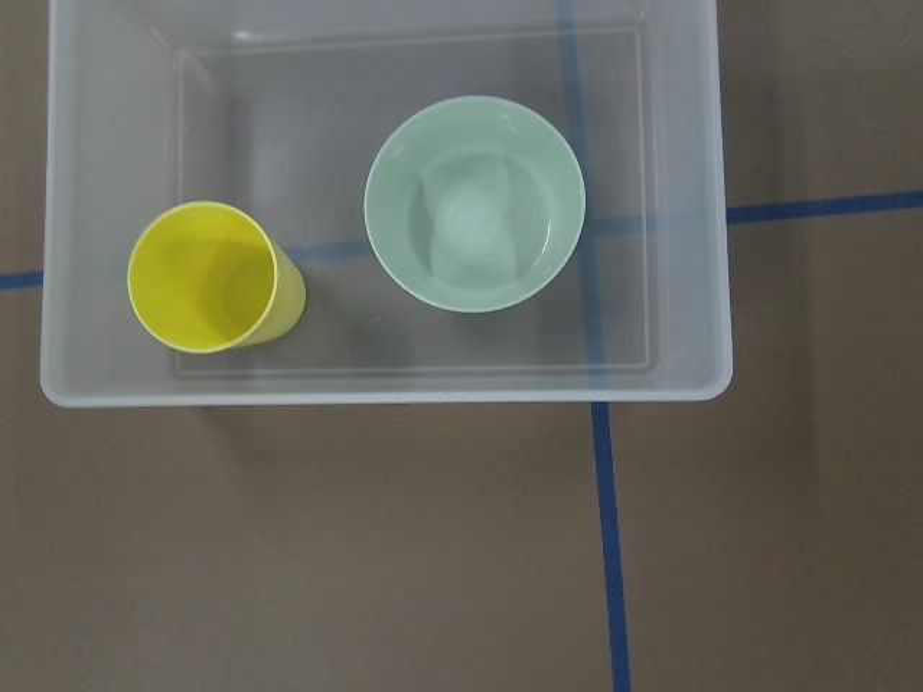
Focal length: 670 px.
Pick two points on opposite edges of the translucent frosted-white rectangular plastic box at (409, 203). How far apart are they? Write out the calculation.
Real size ≈ 31.5 cm
Opposite edges: (48, 203), (723, 203)
Size in pixels = 723 − 48 = 675 px
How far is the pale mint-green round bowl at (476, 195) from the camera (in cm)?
35.5
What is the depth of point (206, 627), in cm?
38.9
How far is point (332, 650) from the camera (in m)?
0.386
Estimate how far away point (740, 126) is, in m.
0.383
